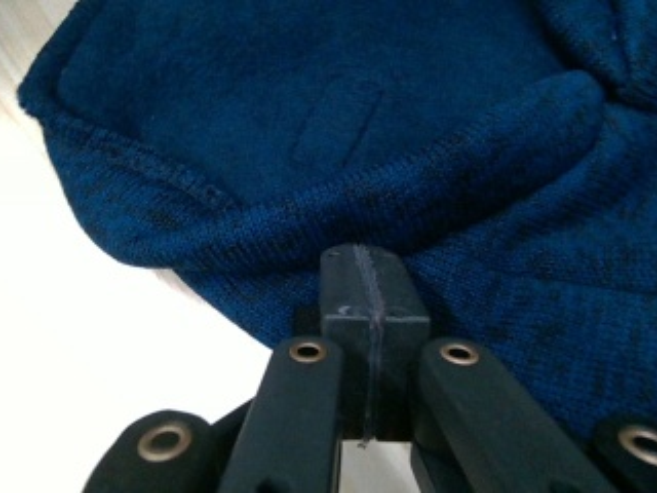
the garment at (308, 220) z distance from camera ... 0.10 meters
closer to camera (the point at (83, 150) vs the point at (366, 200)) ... the point at (366, 200)
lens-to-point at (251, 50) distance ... 0.15 meters
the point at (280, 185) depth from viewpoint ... 0.11 meters
